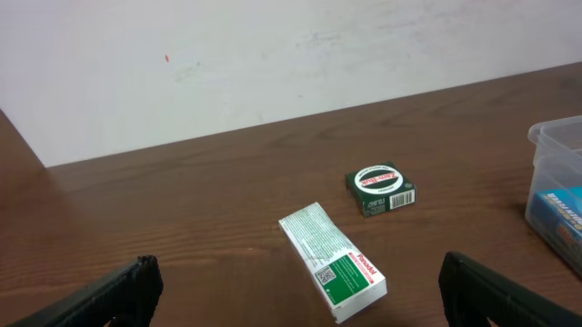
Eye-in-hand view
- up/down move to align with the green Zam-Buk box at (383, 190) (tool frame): 101 mm down
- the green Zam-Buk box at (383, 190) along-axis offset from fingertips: 216 mm
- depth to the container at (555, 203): 247 mm
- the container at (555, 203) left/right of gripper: Right
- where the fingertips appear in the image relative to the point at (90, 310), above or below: Above
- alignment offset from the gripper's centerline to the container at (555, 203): 222 mm right and 66 mm down
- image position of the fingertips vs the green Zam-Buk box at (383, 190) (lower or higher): Lower
